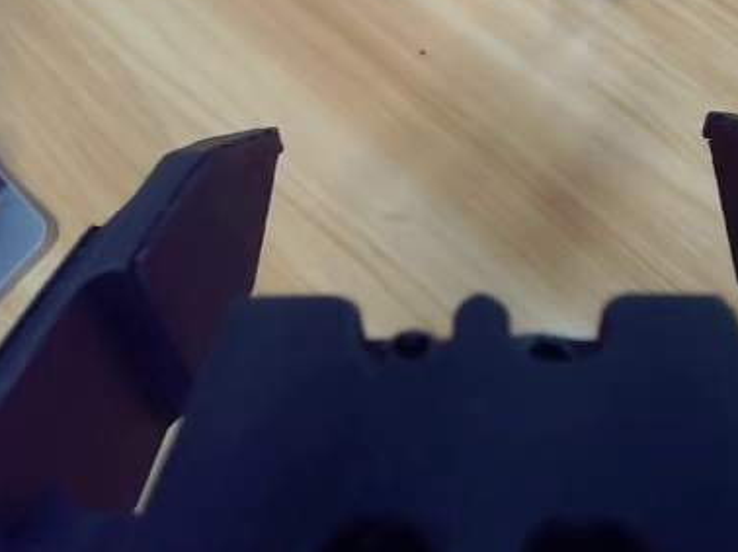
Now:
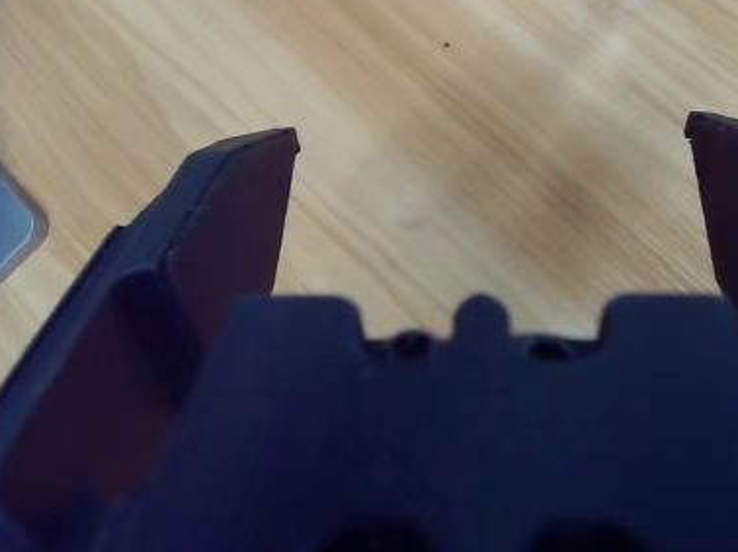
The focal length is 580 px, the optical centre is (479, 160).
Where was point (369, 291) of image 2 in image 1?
[360, 279]
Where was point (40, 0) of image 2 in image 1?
[43, 24]
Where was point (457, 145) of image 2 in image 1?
[436, 143]
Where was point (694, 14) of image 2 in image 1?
[646, 18]
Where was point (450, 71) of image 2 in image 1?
[427, 76]
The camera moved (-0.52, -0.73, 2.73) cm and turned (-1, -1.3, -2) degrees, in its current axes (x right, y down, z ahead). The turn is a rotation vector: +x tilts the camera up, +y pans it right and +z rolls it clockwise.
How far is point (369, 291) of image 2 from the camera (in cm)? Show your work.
Same point in image 1: (360, 279)
Lens distortion: small
Without the rotation = (360, 279) rotated by (1, 1.3, 2) degrees = (370, 264)
Shift in y = 264 - 291 = -27 px
Pixels from centre = 264 - 160 = 104 px
Depth = (focal length × move down - pixels from centre × move ahead) / shift = (580 × (-0.73) - 104 × 2.73) / (-27) = (-423.4 - 283.92) / (-27) = -707.32 / (-27) = 26.2 cm
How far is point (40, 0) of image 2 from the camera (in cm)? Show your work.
Same point in image 1: (43, 24)
Lens distortion: small
Without the rotation = (43, 24) rotated by (1, 1.3, 2) degrees = (66, 1)
Shift in x = 66 - 40 = 26 px
Pixels from centre = 66 - 479 = -413 px
Depth = (focal length × move right - pixels from centre × move ahead) / shift = (580 × (-0.52) - (-413) × 2.73) / 26 = (-301.6 - (-1127.49)) / 26 = 825.89 / 26 = 31.8 cm
